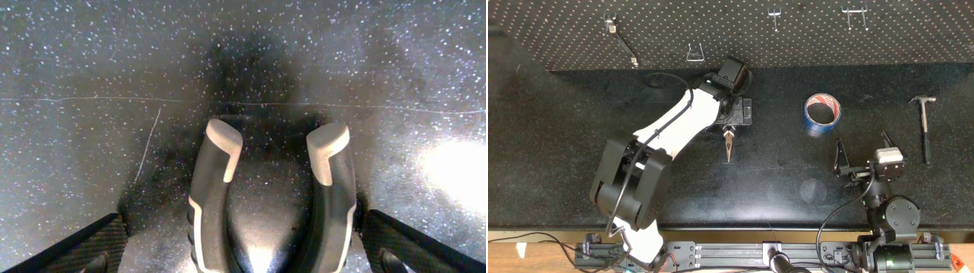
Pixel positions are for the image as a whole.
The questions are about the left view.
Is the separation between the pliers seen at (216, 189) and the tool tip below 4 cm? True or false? True
